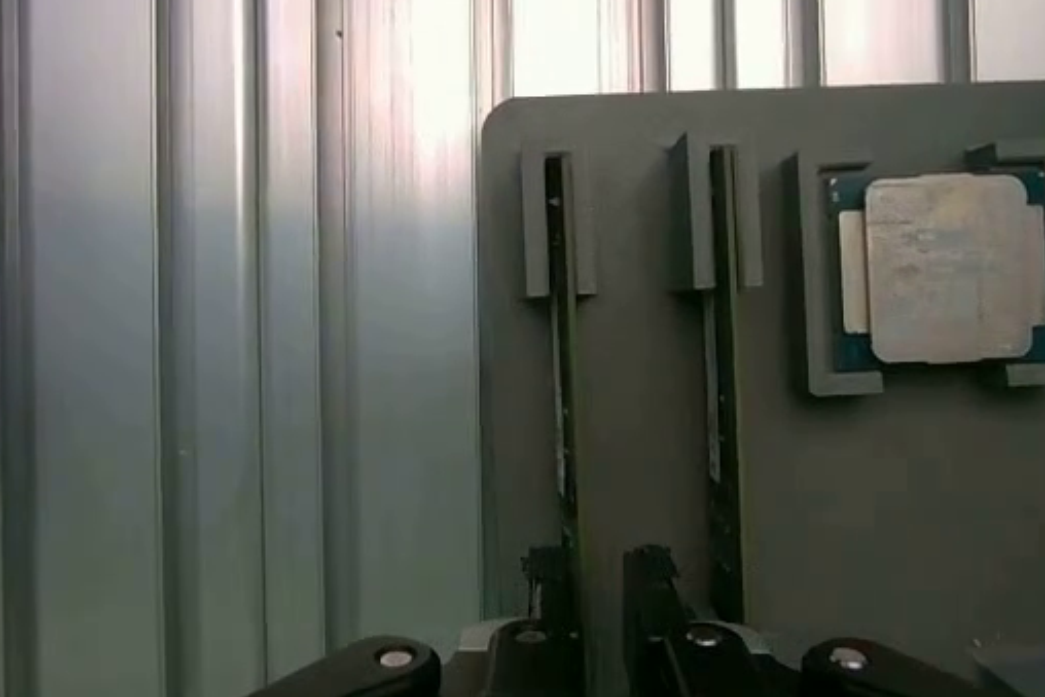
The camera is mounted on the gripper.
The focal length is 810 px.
Edge to edge, the square silver processor chip spans 41 mm.
Seen from the camera, the square silver processor chip lies at a depth of 186 mm.
The grey holder plate is at a depth of 198 mm.
